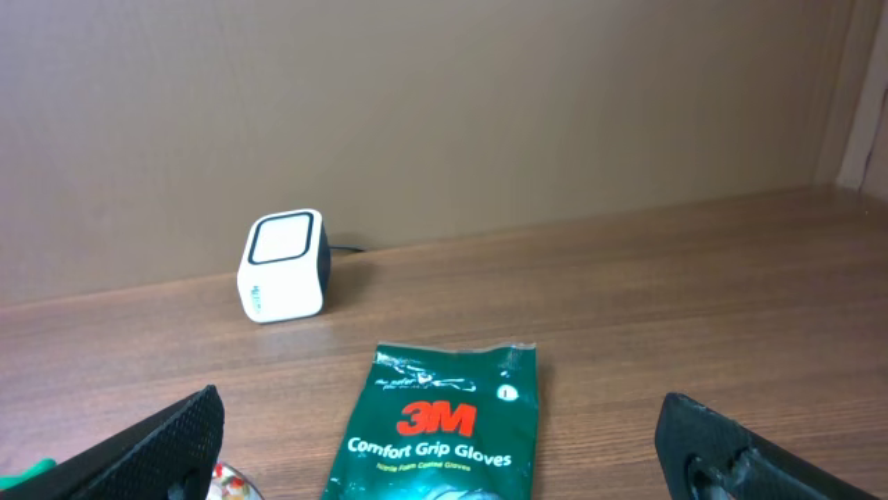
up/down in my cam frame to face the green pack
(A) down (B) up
(A)
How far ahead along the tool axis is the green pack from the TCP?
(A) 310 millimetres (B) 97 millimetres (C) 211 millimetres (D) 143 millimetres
(D)
